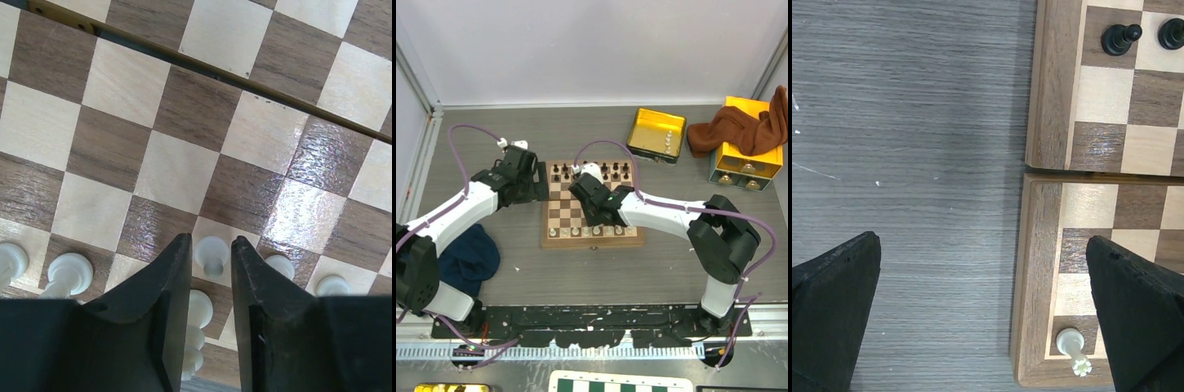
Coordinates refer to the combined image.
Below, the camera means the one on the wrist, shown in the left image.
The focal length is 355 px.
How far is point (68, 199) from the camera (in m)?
0.156
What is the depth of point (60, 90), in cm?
14.4
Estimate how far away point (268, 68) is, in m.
0.145
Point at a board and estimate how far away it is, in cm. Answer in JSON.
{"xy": [176, 171], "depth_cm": 15.4}
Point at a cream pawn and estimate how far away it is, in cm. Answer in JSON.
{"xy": [211, 253], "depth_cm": 16.3}
